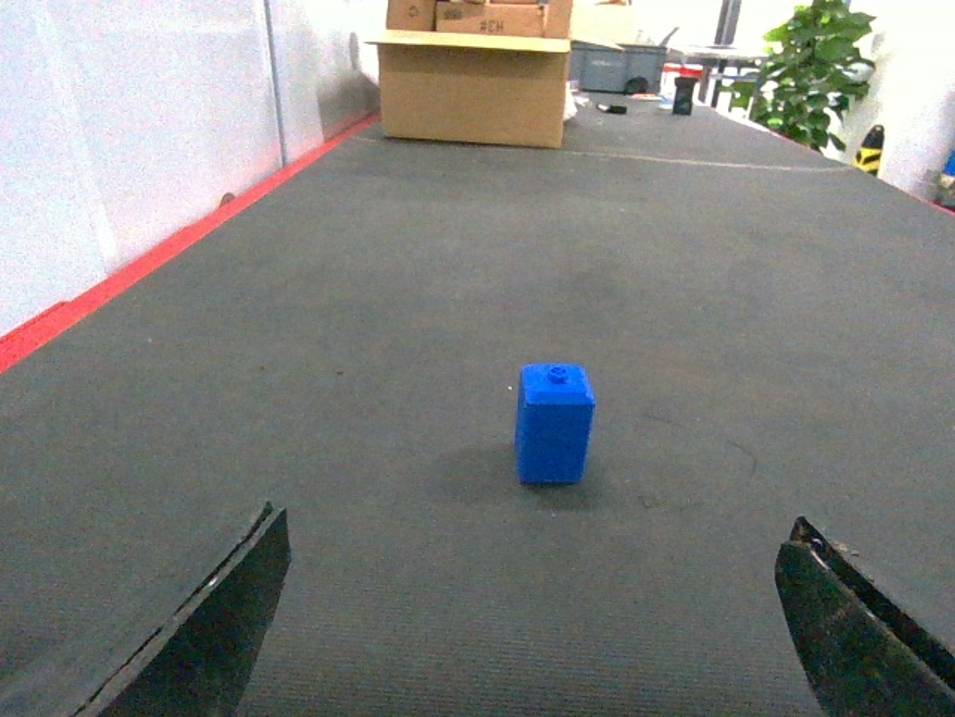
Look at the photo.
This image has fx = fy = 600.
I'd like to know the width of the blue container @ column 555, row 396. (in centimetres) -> 4.9 cm.
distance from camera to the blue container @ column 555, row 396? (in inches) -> 15.4 in.
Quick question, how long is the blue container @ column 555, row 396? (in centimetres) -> 8.3 cm.
